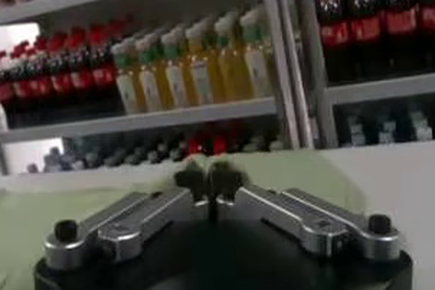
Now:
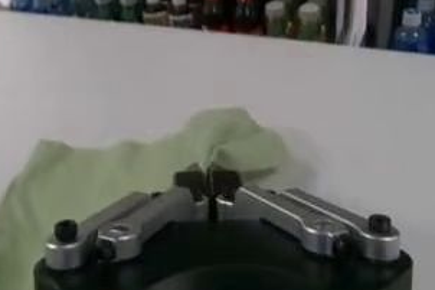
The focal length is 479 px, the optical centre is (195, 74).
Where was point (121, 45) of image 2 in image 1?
[158, 174]
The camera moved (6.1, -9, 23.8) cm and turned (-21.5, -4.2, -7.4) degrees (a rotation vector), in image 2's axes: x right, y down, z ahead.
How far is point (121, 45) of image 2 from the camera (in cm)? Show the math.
Match in image 1: (158, 174)
Lens distortion: small
Without the rotation = (158, 174) rotated by (21.5, 4.2, 7.4) degrees = (193, -11)
Disparity in x = 193 - 121 = 72 px
Pixels from centre = 193 - 195 = -2 px
Depth = (focal length * move right - pixels from centre * move ahead) / disparity = (479 * 6.1 - (-2) * 23.8) / 72 = (2921.9 - (-47.6)) / 72 = 2969.5 / 72 = 41.2 cm
